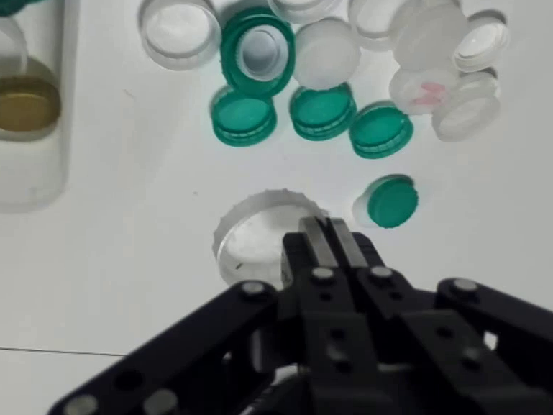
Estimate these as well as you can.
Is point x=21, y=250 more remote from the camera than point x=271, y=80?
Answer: yes
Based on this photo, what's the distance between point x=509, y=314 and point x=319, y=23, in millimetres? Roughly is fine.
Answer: 190 mm
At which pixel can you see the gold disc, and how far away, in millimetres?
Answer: x=21, y=107, 240 mm
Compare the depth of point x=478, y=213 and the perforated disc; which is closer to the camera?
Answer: I can't tell, because I don't see any perforated disc.
